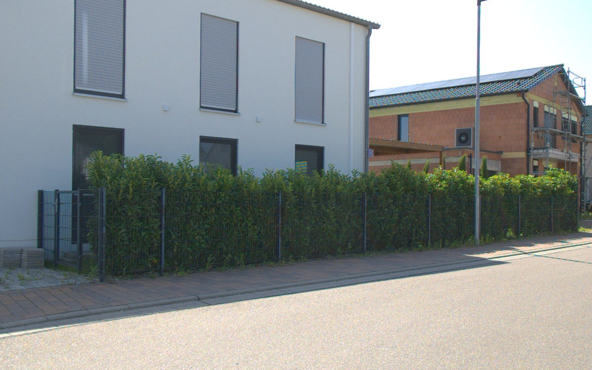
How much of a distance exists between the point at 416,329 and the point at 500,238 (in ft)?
36.9

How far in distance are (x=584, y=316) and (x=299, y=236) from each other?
5630mm

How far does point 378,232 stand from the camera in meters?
13.3

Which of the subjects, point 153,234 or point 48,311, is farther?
point 153,234

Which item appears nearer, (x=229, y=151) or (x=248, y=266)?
(x=248, y=266)

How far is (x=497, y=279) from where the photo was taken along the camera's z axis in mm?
10036

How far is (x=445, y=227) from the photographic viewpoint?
50.0ft

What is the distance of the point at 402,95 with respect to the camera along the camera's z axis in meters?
34.4

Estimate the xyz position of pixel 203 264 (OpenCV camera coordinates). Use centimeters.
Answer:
(-163, 135, 1026)

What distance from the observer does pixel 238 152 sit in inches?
546

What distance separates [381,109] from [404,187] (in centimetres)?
2002

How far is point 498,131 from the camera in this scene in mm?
28885

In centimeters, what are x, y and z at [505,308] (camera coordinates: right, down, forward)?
(277, 155, 770)

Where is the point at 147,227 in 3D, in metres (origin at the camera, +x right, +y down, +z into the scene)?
(-2.37, 0.65, 9.25)

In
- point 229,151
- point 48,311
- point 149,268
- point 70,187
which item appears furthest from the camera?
point 229,151

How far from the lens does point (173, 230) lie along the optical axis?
9.67 metres

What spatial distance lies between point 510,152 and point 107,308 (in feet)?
82.4

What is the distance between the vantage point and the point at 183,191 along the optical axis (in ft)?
31.9

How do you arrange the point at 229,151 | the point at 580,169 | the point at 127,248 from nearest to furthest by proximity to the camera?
the point at 127,248 < the point at 229,151 < the point at 580,169

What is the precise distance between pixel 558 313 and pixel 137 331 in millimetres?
5211

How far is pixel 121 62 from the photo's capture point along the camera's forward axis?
39.5 ft

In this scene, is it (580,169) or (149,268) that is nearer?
(149,268)

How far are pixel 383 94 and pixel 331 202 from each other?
24.7m
